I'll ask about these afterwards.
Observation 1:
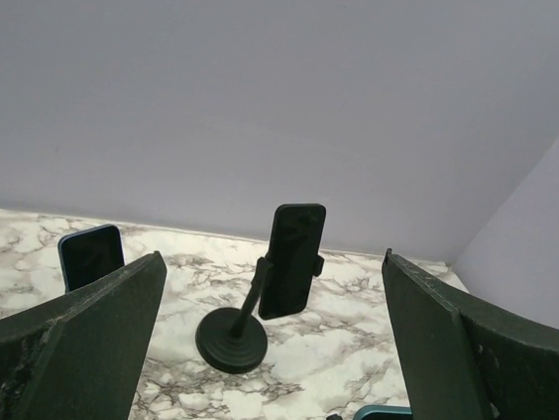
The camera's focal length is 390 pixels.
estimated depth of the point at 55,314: 90 mm
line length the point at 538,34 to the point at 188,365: 824 mm
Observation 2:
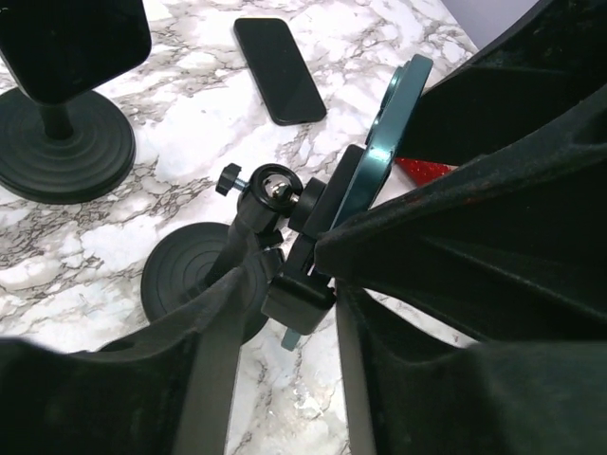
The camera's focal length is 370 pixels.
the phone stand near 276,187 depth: 173 mm
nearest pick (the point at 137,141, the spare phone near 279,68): the point at 137,141
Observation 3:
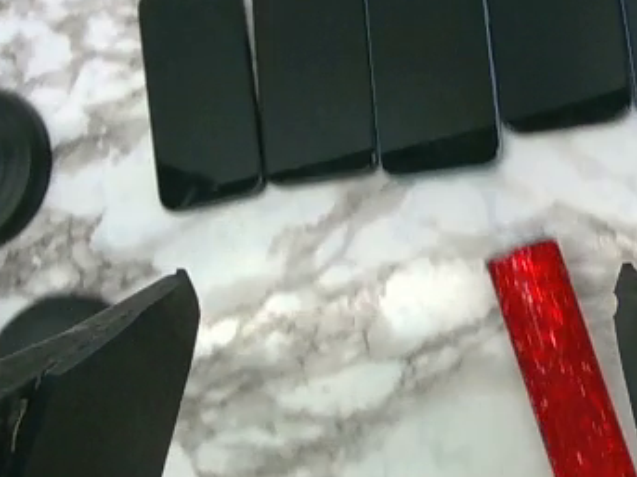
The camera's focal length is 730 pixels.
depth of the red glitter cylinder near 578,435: 338 mm
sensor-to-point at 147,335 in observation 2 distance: 84 mm
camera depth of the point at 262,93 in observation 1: 648 mm
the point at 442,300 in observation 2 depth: 105 mm
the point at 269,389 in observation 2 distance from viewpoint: 310 mm
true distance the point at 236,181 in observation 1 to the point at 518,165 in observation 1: 666 mm
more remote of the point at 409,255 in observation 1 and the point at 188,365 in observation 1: the point at 409,255 in observation 1
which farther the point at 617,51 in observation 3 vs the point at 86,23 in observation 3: the point at 86,23 in observation 3
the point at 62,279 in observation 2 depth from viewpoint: 280 mm
